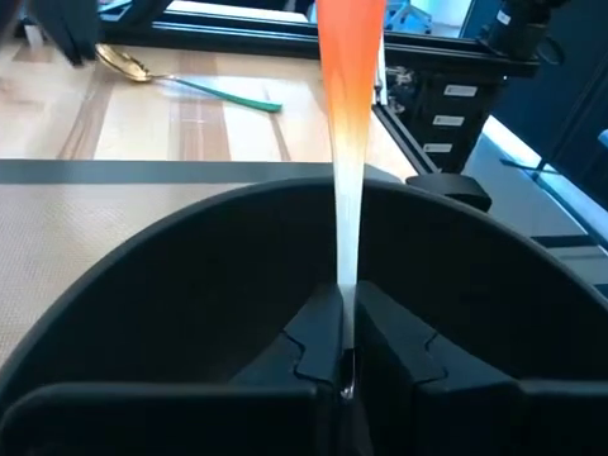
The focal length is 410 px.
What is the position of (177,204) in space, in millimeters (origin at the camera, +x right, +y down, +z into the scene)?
(-78, -14, 254)

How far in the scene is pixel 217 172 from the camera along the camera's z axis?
11.22 inches

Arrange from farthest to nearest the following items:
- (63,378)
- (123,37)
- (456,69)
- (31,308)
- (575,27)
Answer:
(575,27)
(456,69)
(123,37)
(31,308)
(63,378)

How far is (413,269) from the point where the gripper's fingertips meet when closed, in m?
0.07

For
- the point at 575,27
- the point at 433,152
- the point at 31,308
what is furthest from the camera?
the point at 575,27

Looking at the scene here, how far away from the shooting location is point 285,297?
172 mm

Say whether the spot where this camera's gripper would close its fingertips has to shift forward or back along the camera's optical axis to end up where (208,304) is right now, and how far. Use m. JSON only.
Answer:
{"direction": "forward", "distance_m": 0.049}

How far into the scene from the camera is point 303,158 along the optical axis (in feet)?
1.04

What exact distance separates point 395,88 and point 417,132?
6.9 centimetres

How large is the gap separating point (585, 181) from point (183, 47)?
6.889ft

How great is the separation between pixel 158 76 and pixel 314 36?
20.0 cm

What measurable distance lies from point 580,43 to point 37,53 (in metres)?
2.26

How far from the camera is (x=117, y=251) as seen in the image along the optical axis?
13.2cm

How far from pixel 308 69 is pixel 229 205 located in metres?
0.35

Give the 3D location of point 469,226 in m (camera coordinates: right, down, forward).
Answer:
(0.066, -0.001, 0.161)

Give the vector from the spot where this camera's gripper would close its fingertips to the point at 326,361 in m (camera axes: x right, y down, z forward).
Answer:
(-0.008, 0.001, -0.045)

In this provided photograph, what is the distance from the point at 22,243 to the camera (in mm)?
213

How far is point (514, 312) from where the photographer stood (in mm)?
159

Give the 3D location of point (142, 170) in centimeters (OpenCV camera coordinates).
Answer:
(-10.8, -3.8, 27.5)

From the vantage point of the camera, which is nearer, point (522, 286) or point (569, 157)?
point (522, 286)

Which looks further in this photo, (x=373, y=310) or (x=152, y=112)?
(x=152, y=112)

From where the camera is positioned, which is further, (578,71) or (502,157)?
(502,157)

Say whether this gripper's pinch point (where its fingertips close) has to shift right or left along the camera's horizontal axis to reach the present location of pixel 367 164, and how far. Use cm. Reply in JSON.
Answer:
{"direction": "right", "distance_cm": 3.8}

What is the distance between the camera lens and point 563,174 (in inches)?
80.69

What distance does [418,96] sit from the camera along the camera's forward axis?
0.53m

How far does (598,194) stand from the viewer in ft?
6.15

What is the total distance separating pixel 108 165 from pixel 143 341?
173 mm
